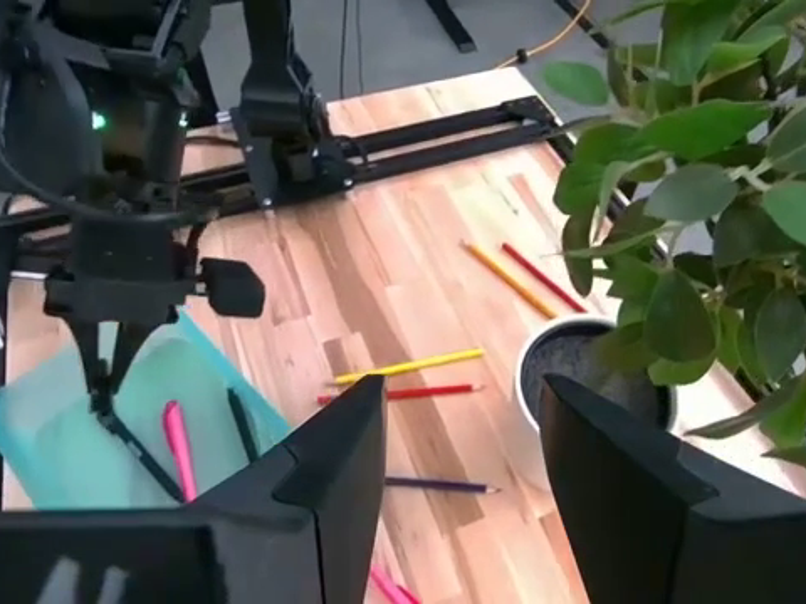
[request] how far to strafe and how far to raise or lower to aim at the dark stick at pixel x=472, y=489
Use a full sentence.
[reply] The lateral and vertical move bringing the gripper in line with the dark stick at pixel x=472, y=489 is 1.6 in right and 11.3 in down.
[request] In gripper-forward terms, how far away is the dark stick at pixel x=472, y=489 from the tips? Use a full sentence.
[reply] The remaining forward travel before the fingers are even with the dark stick at pixel x=472, y=489 is 12.7 in.
